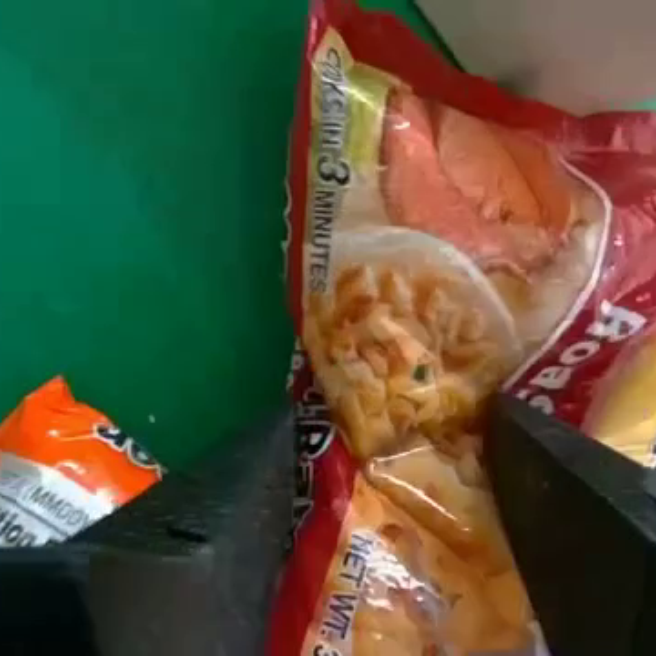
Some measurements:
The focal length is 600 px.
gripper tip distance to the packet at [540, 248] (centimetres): 3.9
